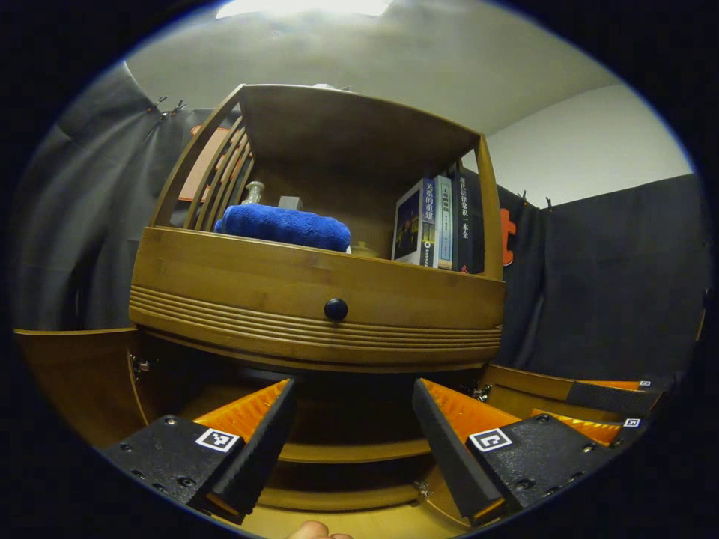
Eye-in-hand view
**Question:** closer one? the dark knob at (335,310) / the inner shelves at (357,451)
**Answer:** The dark knob

**Question:** How much larger is the depth of the point at (392,445) than that of the wooden shoe cabinet at (320,281)?
**Answer:** 2.8 inches

**Question:** Does the folded blue towel at (285,227) lie beyond 8 inches of the camera? Reply YES or NO.
**Answer:** YES

**Question:** Where along the depth axis is the point at (281,152), counting from the camera?
**Answer:** 23.3 inches

**Question:** closer to camera: the point at (174,293) or the point at (438,368)?
**Answer:** The point at (174,293)

**Question:** Along the viewing direction, how far away is the point at (552,302)?
**Answer:** 31.9 inches

**Question:** For this image, determine the depth of the point at (529,206).
**Answer:** 36.4 inches

**Question:** In this picture, how far from the camera is the point at (282,205)?
**Answer:** 21.1 inches

